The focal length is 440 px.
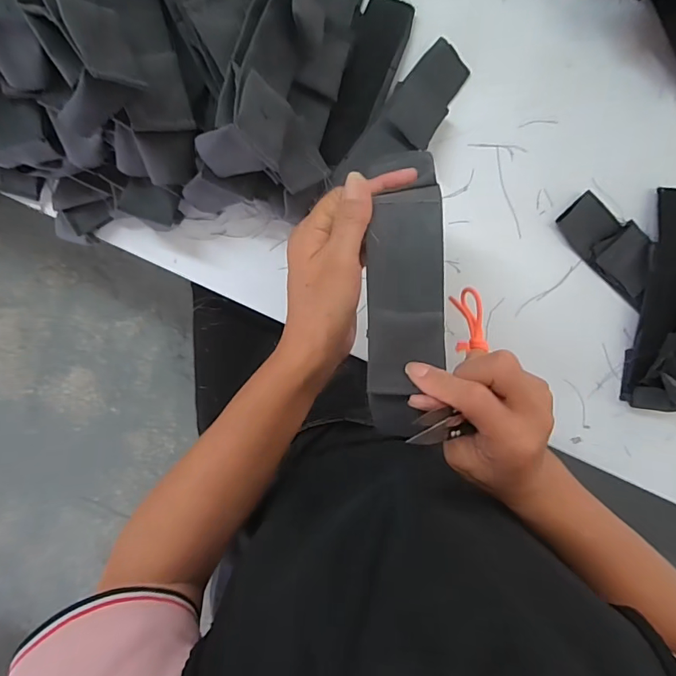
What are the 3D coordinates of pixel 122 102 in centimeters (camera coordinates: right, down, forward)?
(-15.0, -16.4, 30.7)

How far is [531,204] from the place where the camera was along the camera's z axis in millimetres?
416

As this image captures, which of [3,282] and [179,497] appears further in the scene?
[3,282]

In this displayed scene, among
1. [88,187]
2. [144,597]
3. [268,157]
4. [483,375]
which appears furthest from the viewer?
[88,187]

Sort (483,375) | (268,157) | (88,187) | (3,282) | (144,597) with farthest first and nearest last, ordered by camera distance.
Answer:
(3,282) → (88,187) → (268,157) → (144,597) → (483,375)

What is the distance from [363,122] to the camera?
0.399 meters

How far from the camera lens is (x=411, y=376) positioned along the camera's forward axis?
248 mm

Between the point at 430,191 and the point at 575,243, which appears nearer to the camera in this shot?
the point at 430,191

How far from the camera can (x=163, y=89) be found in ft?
1.026

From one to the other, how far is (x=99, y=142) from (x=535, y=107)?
37.7cm

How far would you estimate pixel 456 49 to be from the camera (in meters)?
0.405

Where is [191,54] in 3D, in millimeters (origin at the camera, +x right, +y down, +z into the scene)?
(-109, -211, 328)

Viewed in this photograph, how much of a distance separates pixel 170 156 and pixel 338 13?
190mm

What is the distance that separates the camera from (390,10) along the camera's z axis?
1.282 ft

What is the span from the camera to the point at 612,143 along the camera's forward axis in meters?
0.408

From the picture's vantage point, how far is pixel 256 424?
0.273m

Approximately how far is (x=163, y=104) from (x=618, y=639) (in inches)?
16.33

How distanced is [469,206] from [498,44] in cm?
14.6

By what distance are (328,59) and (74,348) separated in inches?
50.10

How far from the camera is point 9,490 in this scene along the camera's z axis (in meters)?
1.430

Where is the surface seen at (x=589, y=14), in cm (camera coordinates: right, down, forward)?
(22.6, -29.1, 39.6)

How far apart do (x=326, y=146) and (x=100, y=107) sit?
178mm

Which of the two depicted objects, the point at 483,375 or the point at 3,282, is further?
the point at 3,282
